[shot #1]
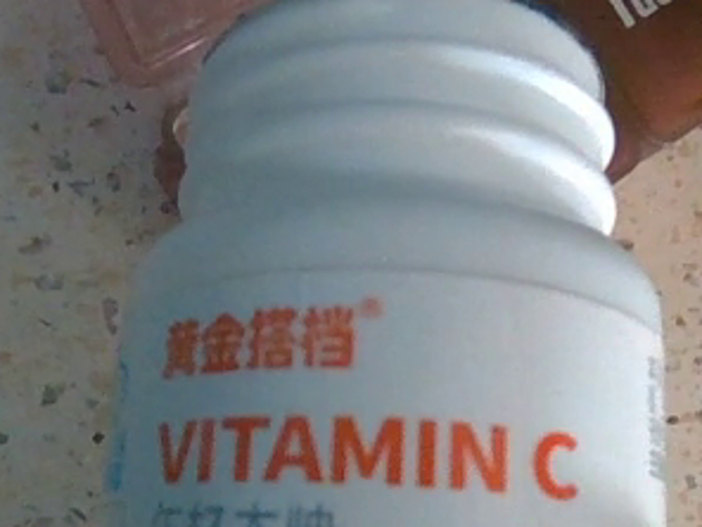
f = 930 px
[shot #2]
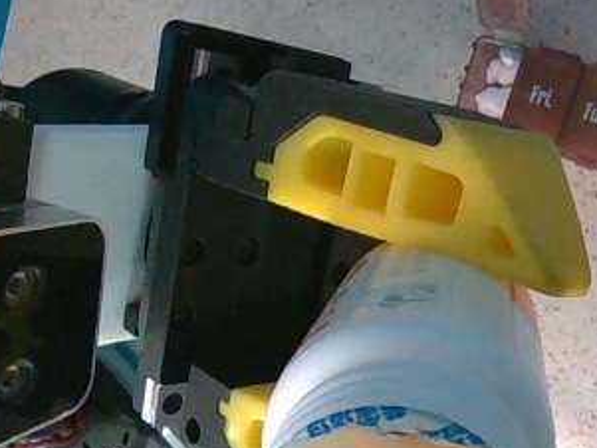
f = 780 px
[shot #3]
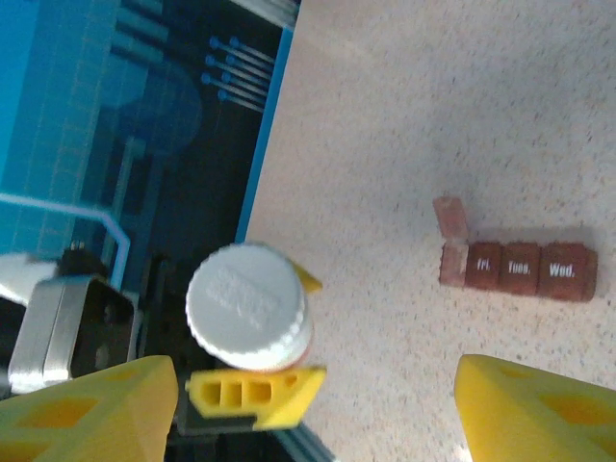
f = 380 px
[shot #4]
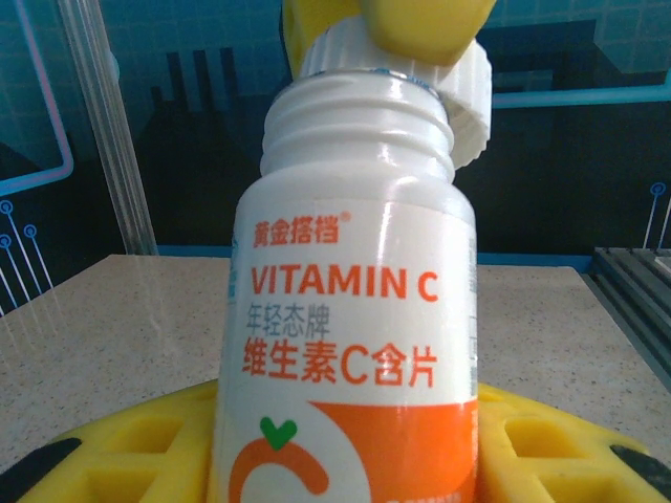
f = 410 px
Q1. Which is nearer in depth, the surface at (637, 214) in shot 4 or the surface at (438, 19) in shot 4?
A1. the surface at (438, 19) in shot 4

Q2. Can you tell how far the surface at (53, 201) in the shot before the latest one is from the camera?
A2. 641 mm

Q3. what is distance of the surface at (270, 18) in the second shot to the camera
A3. 471 mm

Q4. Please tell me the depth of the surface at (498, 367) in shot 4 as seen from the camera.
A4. 360 mm

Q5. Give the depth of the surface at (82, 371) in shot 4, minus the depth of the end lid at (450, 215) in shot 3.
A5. 72 mm

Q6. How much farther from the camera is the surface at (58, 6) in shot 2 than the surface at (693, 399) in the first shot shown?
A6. 501 mm

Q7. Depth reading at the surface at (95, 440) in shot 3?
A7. 60 mm

